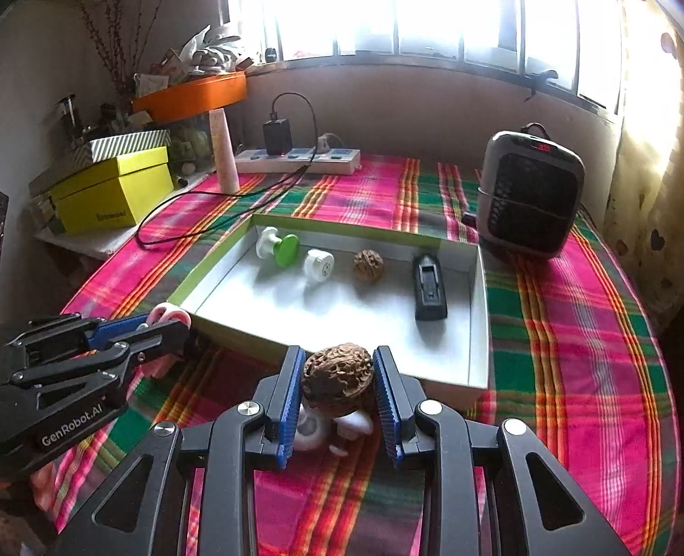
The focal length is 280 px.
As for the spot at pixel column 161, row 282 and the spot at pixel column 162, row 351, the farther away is the spot at pixel column 161, row 282.
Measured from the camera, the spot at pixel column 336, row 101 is 55.4 centimeters away.
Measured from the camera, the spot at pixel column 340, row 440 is 15.1 centimeters away.
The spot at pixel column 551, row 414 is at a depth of 14.9 centimeters.
